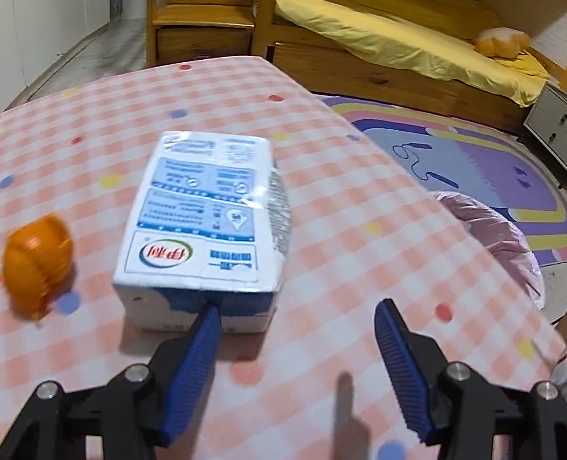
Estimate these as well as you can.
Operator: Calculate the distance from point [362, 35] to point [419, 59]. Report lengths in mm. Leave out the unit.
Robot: 292
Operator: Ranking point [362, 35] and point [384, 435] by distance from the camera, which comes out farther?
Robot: point [362, 35]
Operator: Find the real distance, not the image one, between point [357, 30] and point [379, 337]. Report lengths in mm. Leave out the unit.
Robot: 1283
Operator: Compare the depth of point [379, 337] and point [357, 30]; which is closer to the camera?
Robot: point [379, 337]
